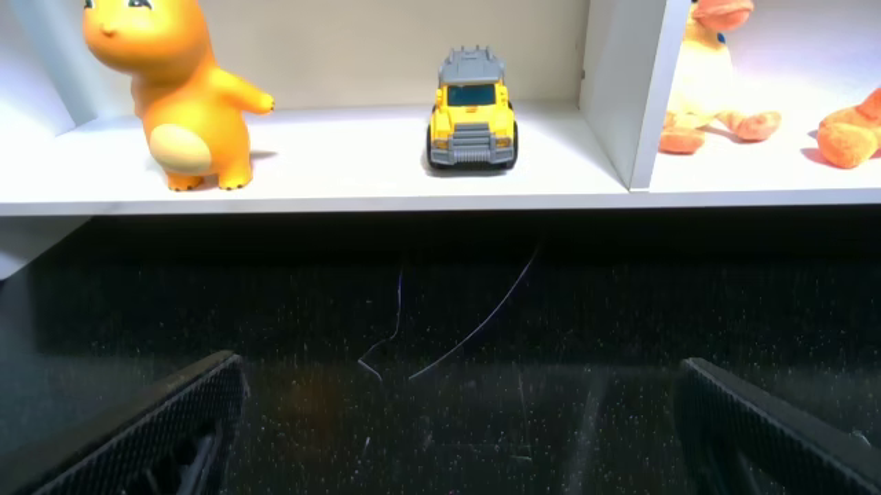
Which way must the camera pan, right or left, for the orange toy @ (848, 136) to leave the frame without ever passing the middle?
left
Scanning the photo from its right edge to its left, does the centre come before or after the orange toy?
after
